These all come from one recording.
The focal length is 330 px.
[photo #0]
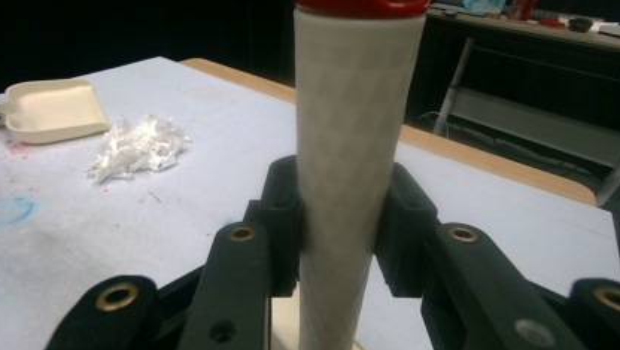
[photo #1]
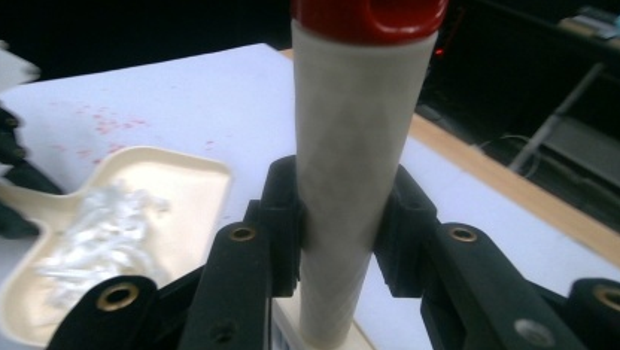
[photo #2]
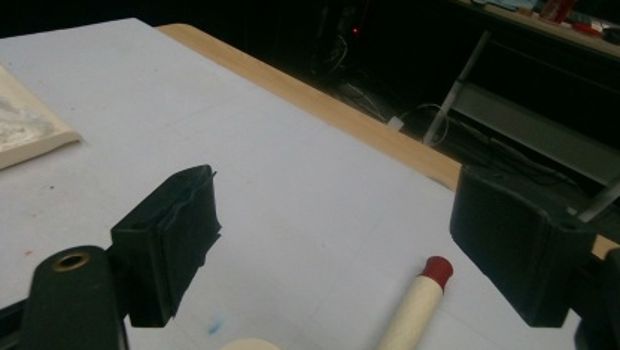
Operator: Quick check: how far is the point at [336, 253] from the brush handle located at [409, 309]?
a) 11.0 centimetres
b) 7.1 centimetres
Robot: b
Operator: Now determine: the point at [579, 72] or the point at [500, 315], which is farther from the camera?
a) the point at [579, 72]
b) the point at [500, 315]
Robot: a
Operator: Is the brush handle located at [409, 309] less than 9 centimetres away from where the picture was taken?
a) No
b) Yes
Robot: a
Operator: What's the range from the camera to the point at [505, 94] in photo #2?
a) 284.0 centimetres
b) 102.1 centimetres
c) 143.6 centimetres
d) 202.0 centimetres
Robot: c
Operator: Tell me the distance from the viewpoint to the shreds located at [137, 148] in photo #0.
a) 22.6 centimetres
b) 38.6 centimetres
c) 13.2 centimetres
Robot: b
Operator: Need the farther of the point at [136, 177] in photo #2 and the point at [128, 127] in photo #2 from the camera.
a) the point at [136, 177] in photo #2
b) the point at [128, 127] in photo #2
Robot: b
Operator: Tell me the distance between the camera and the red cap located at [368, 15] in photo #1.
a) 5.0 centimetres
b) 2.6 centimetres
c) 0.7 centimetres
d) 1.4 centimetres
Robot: a
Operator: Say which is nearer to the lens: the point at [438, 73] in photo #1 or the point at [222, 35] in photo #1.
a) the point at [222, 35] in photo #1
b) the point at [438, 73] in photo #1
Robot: a
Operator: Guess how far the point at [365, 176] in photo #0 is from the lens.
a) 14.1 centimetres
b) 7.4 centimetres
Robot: b
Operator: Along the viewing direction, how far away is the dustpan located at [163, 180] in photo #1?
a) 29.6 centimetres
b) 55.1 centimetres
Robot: a
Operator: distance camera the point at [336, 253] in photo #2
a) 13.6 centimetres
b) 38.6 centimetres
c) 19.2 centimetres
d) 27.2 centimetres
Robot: d
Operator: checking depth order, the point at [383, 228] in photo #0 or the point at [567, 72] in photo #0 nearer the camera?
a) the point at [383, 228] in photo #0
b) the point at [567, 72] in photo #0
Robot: a
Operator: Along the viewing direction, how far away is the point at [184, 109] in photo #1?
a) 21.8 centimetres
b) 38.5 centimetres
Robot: b
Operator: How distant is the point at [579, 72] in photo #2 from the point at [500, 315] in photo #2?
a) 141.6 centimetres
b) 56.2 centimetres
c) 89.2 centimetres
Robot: a
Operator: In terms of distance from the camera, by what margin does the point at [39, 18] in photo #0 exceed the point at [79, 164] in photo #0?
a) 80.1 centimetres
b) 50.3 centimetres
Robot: b
